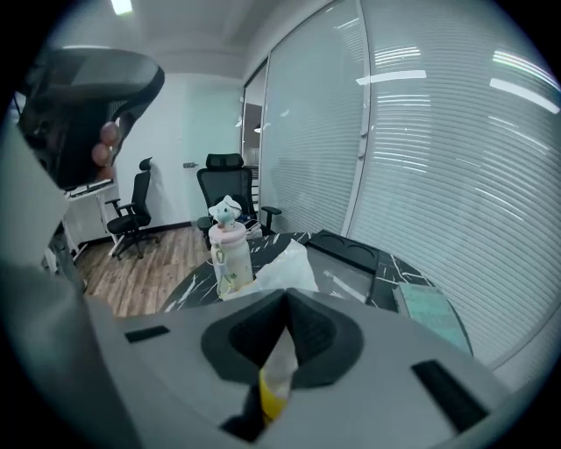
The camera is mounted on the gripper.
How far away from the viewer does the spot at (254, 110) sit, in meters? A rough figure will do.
1.79 m

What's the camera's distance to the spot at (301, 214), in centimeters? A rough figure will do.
95 cm

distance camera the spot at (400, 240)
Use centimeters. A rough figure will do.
43 cm

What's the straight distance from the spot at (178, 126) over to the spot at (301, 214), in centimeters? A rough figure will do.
217 cm

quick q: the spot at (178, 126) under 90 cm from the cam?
no

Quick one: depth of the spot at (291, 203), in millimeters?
1014 mm

